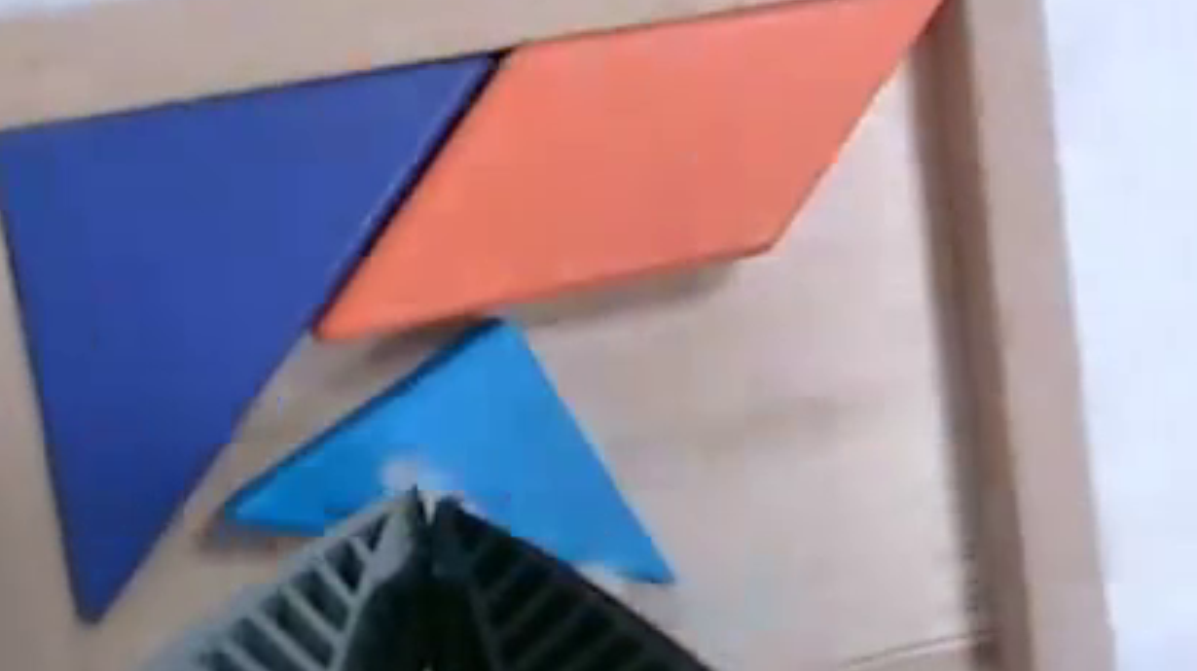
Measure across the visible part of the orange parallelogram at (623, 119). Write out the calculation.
Real size: about 2.5 cm
Edge pixels: (606, 34), (655, 271)
Size in the image = sqrt((655 - 606)^2 + (271 - 34)^2) = 242 px
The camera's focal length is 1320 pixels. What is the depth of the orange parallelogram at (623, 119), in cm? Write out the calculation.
Distance = focal length * real size / size in the image = 1320 * 2.5 / 242 = 13.6 cm
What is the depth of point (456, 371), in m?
0.139
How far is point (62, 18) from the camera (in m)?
0.126
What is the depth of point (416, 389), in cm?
13.8
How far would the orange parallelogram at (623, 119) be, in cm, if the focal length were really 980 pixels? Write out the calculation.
Distance = focal length * real size / size in the image = 980 * 2.5 / 242 = 10.1 cm
